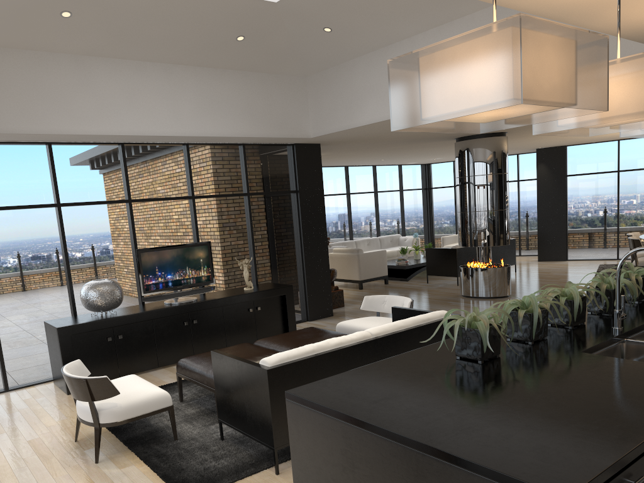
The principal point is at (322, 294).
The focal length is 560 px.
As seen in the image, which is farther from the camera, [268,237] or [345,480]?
[268,237]

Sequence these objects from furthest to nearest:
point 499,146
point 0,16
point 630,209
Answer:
point 630,209 > point 499,146 > point 0,16

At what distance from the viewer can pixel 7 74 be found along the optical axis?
216 inches

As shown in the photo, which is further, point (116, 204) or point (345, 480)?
point (116, 204)

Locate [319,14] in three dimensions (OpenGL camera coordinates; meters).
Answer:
(-0.03, 3.01, -5.95)

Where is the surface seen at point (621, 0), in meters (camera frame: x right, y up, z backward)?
(1.58, 1.56, -2.93)

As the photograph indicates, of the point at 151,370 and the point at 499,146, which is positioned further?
the point at 499,146

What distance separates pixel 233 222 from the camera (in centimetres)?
790

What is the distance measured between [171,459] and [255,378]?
979 millimetres

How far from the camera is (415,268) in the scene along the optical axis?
12.5 meters

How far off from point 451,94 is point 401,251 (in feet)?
36.6

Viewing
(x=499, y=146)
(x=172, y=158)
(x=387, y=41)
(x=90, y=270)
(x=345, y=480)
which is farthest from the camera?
(x=499, y=146)

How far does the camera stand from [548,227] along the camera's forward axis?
13527mm

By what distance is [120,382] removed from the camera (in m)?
4.68

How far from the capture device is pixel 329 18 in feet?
19.7

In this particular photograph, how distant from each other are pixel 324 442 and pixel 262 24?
216 inches

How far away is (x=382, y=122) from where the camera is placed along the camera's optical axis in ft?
22.5

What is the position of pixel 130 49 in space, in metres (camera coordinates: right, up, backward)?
(-2.08, 2.65, -6.02)

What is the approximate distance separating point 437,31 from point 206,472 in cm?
493

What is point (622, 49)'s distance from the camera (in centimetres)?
451

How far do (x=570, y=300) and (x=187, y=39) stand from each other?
5109mm

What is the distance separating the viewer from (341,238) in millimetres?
14330

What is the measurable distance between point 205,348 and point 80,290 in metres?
1.64
